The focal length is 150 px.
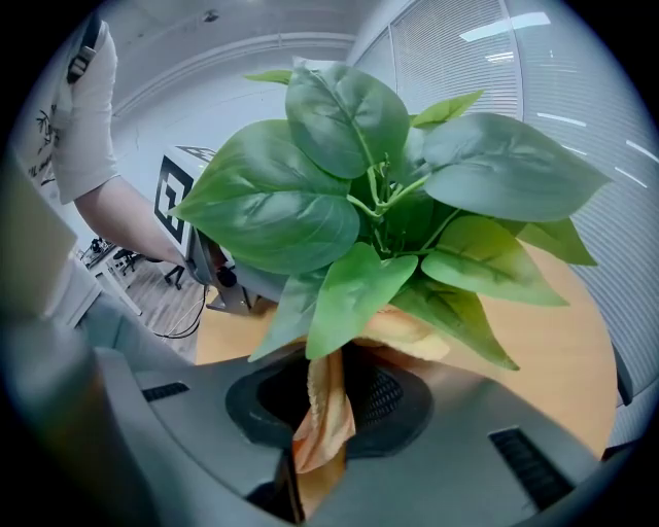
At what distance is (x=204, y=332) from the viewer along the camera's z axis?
0.172 meters
